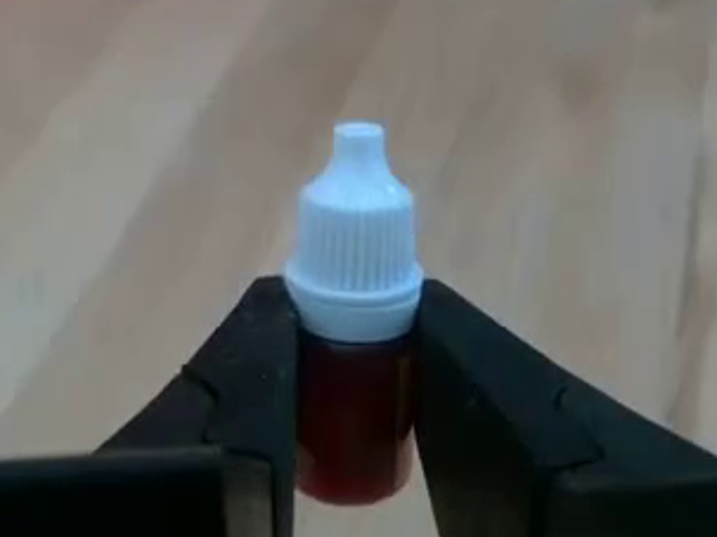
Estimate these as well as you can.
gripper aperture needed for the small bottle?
14 mm

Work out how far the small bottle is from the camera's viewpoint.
91 mm

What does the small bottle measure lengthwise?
49 mm

